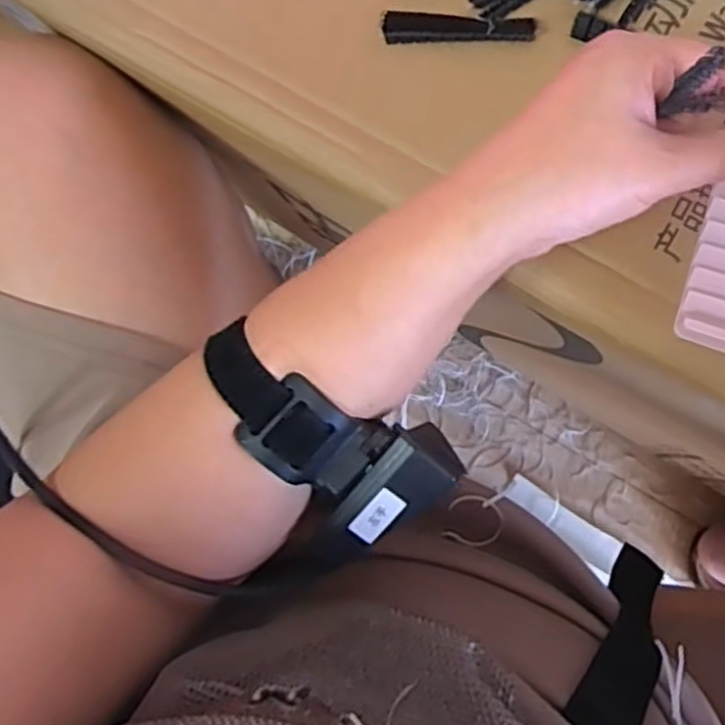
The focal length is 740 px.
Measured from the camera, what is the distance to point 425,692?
31.0cm

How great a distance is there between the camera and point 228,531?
12.75 inches

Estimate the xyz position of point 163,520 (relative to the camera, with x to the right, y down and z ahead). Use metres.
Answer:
(-0.073, 0.058, 0.316)

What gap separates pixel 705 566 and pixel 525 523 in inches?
17.98

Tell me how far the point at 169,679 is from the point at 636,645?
0.239m

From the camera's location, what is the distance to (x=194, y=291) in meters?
0.450

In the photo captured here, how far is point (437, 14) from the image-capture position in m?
0.361

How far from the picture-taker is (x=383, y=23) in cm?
36.4

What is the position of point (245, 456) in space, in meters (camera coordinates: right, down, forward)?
(-0.042, 0.034, 0.315)

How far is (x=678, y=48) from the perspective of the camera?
267mm

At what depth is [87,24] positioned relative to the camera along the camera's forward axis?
408 mm

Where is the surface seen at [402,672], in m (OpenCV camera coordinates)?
(0.021, 0.122, 0.320)

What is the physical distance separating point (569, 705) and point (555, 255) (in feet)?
0.675

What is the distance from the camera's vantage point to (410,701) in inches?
12.16

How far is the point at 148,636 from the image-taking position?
314 millimetres
